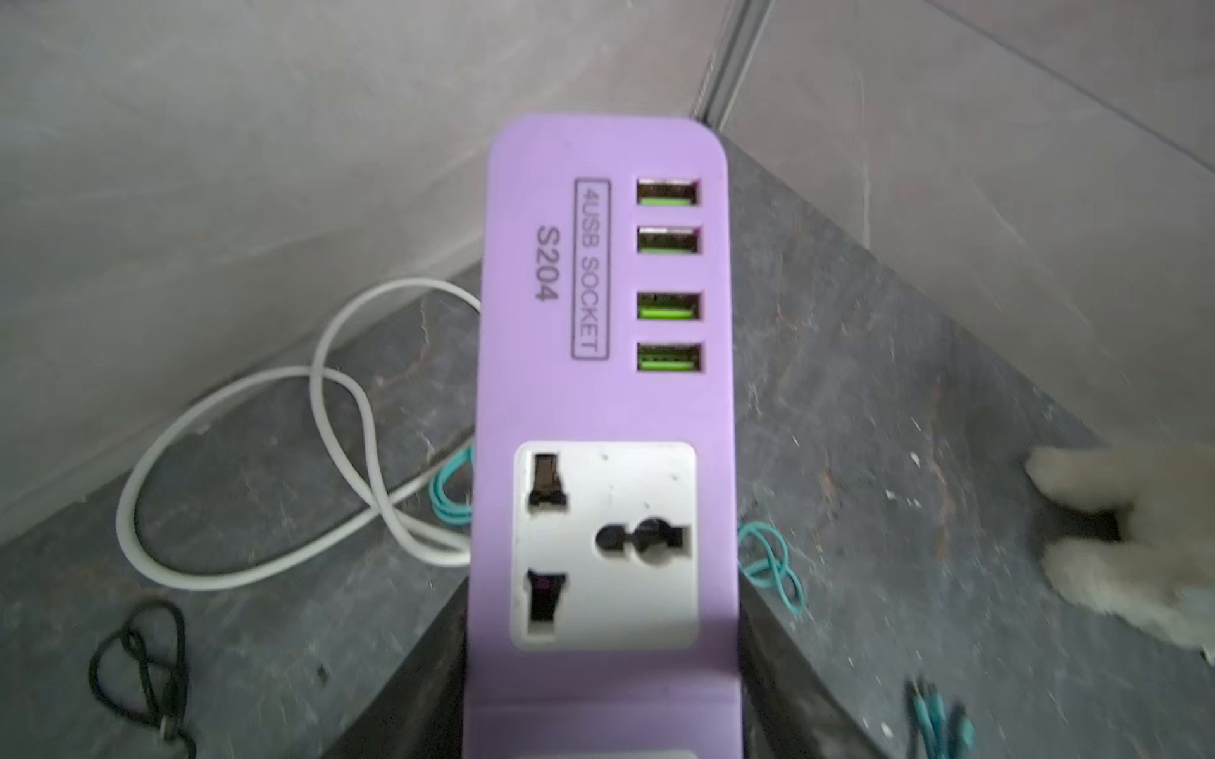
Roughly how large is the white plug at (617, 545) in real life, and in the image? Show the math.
Real size ~ 3.3 cm
Opposite edges: (512, 545), (694, 545)
Size in pixels = 694 - 512 = 182 px
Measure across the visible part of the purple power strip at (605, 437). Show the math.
Real size ~ 4.8 cm
Opposite edges: (476, 437), (733, 437)
Size in pixels = 733 - 476 = 257 px
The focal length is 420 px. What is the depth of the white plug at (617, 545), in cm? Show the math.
Depth = focal length * real size / size in pixels = 420 * 3.3 / 182 = 7.6 cm
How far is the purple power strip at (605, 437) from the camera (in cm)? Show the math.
Depth = focal length * real size / size in pixels = 420 * 4.8 / 257 = 7.8 cm
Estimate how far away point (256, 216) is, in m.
0.256
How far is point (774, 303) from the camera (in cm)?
42.6
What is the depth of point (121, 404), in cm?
26.9
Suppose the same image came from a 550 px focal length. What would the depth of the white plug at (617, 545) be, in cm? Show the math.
Depth = focal length * real size / size in pixels = 550 * 3.3 / 182 = 10.0 cm
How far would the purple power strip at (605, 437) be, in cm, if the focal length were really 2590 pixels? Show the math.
Depth = focal length * real size / size in pixels = 2590 * 4.8 / 257 = 48.4 cm
